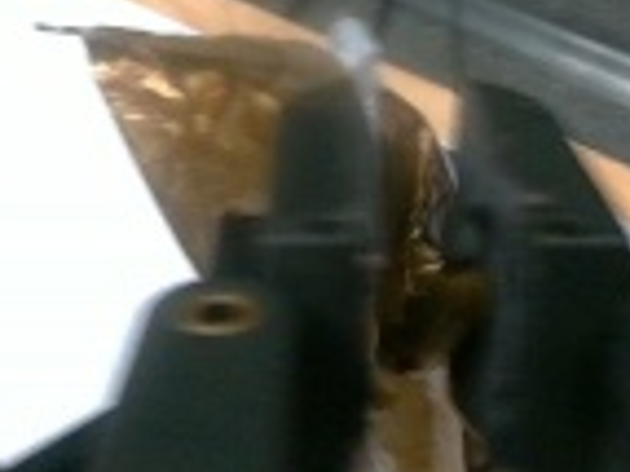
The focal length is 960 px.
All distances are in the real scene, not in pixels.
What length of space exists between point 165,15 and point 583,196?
14.40 inches

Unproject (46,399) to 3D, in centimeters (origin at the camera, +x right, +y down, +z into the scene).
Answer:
(-8.5, 5.1, 30.9)

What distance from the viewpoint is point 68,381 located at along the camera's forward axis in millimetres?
312

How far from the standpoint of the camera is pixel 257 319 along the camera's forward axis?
7.1 centimetres

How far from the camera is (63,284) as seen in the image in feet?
1.100

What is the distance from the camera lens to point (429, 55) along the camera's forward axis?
51.90 inches

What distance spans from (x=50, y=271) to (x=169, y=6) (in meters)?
0.156

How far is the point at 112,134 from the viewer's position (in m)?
0.378

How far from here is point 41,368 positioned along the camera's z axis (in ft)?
1.036

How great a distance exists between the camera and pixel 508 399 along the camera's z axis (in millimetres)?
81

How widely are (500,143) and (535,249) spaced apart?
18 millimetres

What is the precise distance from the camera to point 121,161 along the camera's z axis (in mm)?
369

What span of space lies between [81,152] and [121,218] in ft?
0.133

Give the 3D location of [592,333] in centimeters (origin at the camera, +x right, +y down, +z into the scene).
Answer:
(2.2, 0.8, 7.8)
